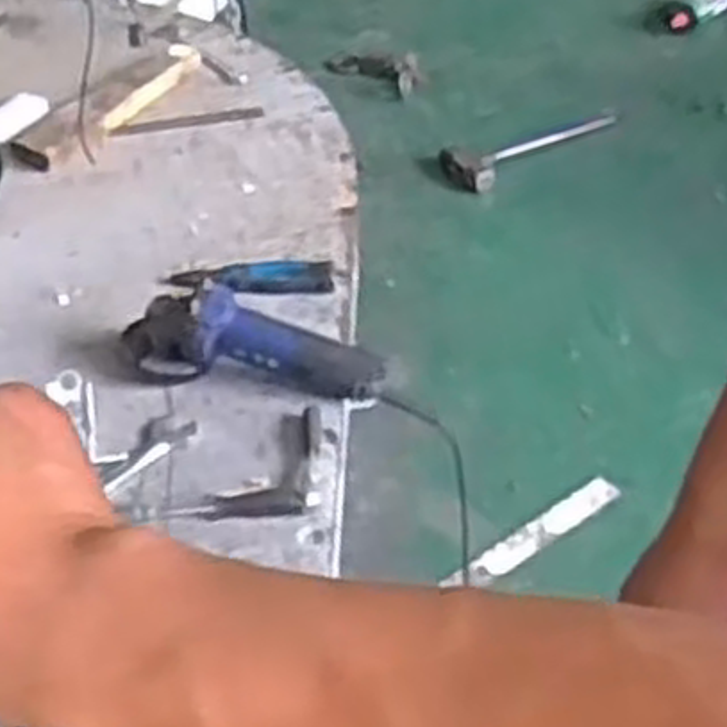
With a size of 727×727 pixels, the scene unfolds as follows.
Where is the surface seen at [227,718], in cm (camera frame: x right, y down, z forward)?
(-3.4, 8.7, 33.2)

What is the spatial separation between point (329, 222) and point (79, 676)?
4.750 feet

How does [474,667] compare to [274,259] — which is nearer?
[474,667]

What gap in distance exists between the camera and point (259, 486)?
1.335 m

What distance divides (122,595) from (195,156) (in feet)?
5.222

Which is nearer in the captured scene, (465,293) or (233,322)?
(233,322)

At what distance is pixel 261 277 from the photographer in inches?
63.62

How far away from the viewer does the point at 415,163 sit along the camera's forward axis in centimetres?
286.8

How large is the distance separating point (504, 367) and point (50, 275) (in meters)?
0.967

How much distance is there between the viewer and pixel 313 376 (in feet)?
4.818

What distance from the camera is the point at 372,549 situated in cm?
204.3

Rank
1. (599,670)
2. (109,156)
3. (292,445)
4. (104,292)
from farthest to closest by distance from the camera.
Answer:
(109,156)
(104,292)
(292,445)
(599,670)

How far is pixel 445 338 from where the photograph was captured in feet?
7.823

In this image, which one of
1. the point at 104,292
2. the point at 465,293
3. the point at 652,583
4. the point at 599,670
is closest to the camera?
the point at 599,670

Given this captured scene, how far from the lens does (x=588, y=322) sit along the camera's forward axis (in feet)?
7.848

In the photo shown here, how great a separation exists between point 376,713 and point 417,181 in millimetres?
2577

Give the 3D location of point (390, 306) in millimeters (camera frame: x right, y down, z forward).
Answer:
(49, -107, 2502)

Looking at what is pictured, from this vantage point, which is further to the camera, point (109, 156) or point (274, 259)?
point (109, 156)

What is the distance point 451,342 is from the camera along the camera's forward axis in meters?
2.380

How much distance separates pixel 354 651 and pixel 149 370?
115.3cm

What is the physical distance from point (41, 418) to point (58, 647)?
7.8cm

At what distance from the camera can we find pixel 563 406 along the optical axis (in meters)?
2.329

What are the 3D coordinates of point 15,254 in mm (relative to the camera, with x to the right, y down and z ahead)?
(-440, -137, 1659)
